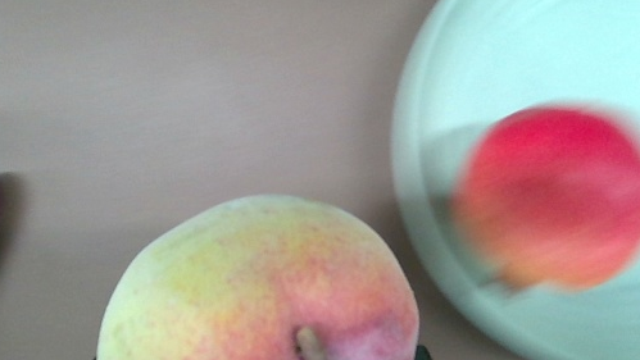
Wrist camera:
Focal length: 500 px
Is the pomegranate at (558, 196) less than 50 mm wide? Nope.
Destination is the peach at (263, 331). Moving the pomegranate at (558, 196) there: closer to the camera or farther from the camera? closer
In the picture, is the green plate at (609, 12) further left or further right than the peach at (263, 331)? right
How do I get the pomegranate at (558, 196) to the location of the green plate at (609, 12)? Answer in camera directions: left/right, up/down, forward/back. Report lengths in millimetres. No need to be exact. right 54 / up 89 / forward 54
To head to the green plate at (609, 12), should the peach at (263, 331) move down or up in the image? up
